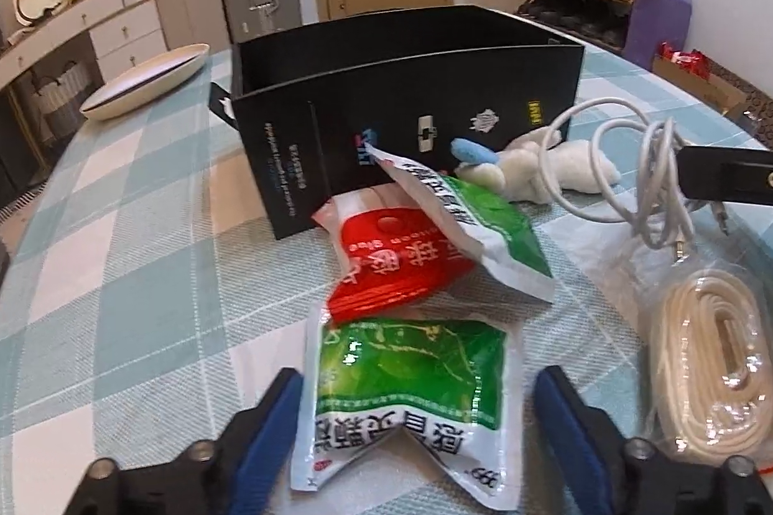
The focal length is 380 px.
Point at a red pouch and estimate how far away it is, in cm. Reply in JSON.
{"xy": [398, 258], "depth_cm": 13.4}
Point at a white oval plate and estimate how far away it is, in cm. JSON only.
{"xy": [135, 95], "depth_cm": 30.7}
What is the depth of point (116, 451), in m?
0.10
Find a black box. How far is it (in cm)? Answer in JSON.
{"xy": [322, 89], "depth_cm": 13.3}
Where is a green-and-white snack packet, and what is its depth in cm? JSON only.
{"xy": [484, 227], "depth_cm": 12.3}
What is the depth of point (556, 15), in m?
1.32
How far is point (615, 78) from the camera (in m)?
0.34
